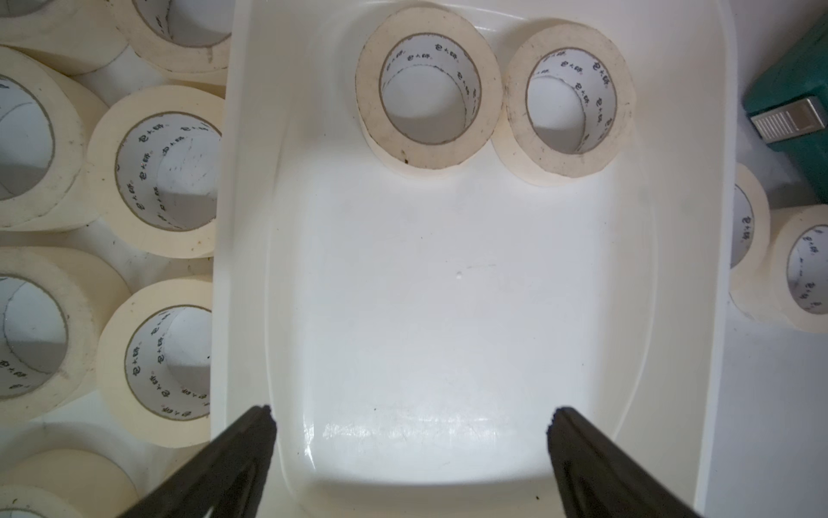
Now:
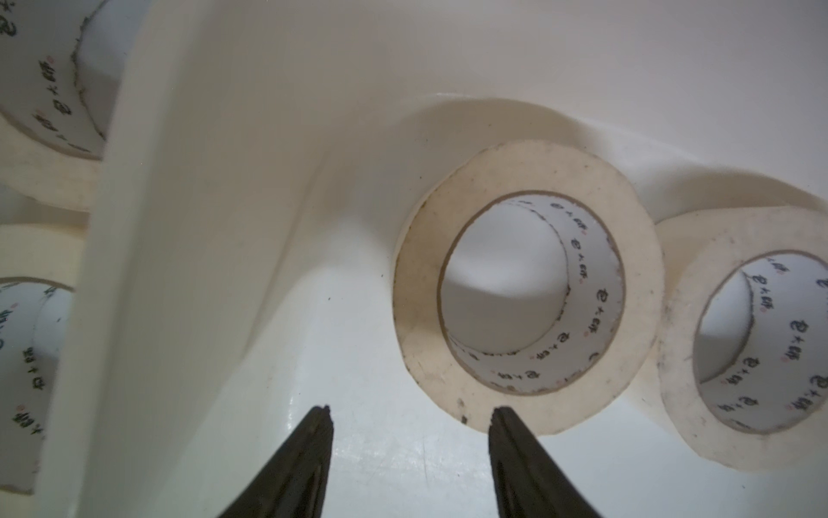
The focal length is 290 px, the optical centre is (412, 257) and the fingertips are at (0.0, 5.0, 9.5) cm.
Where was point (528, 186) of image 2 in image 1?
[416, 31]
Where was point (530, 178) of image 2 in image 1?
[416, 26]
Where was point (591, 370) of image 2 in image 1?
[471, 126]
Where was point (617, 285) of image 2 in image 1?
[475, 79]
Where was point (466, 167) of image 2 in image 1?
[382, 25]
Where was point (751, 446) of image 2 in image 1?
[574, 161]
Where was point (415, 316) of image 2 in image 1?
[370, 106]
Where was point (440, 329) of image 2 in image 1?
[384, 112]
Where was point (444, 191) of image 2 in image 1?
[373, 38]
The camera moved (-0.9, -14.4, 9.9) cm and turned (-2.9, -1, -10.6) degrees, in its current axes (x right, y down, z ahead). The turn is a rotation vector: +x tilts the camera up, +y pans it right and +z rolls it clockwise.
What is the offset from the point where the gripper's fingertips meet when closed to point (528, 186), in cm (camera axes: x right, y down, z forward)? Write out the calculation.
Same point in image 1: (416, 31)
Lens distortion: small, but non-square pixels can throw off triangulation
Estimated depth ≈ 11.5 cm
Right of the camera ≈ 4.6 cm
Down from the camera ≈ -2.6 cm
Offset = (right, down, depth) - fingertips = (4.6, -2.6, 11.5) - (0.0, 5.0, 9.5) = (4.6, -7.6, 2.0) cm
Between the fingers? no
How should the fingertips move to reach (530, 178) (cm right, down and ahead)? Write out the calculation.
Same point in image 1: (416, 26)
Lens distortion: small, but non-square pixels can throw off triangulation
Estimated depth ≈ 11.4 cm
Right of the camera ≈ 4.7 cm
Down from the camera ≈ -2.9 cm
Offset = (right, down, depth) - fingertips = (4.7, -2.9, 11.4) - (0.0, 5.0, 9.5) = (4.7, -7.9, 1.9) cm
Between the fingers? no
